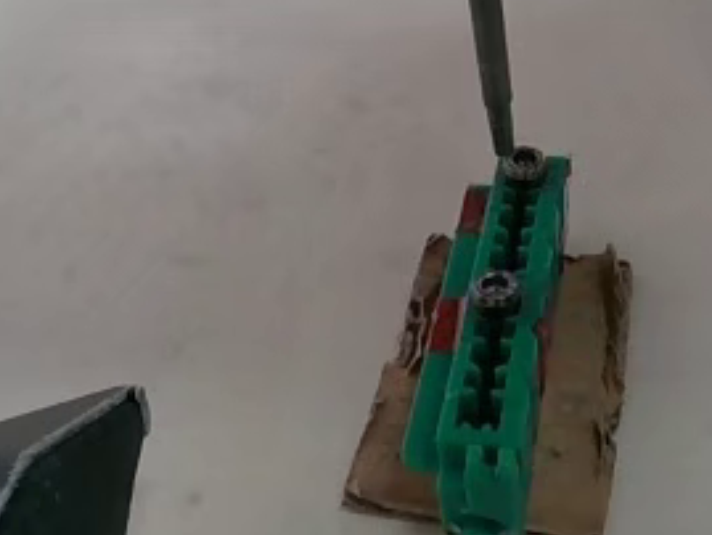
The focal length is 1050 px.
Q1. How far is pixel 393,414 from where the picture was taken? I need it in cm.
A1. Approximately 11.6 cm.

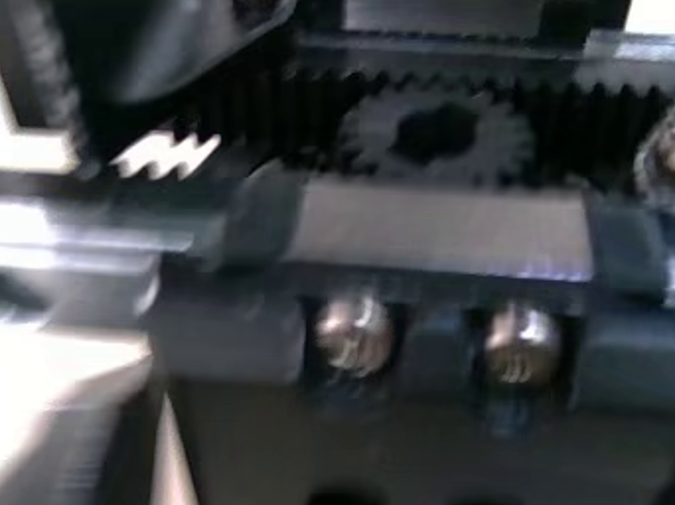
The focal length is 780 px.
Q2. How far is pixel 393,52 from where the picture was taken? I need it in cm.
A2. Approximately 7.0 cm.

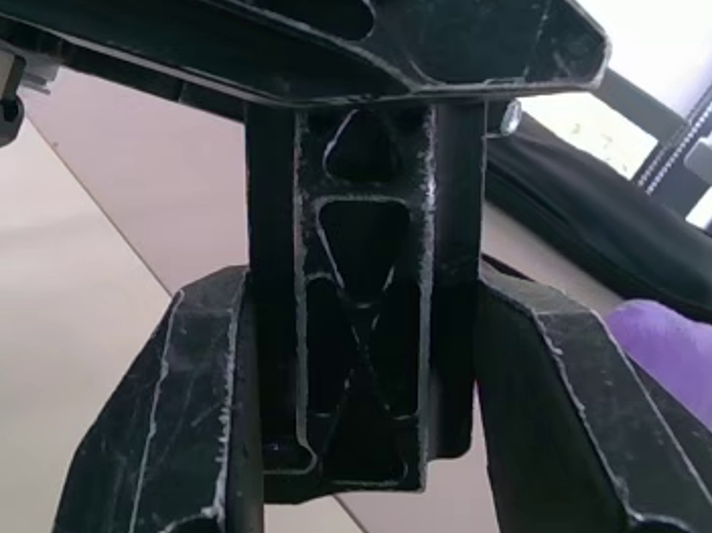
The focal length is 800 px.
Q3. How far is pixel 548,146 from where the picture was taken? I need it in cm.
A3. Approximately 55.6 cm.

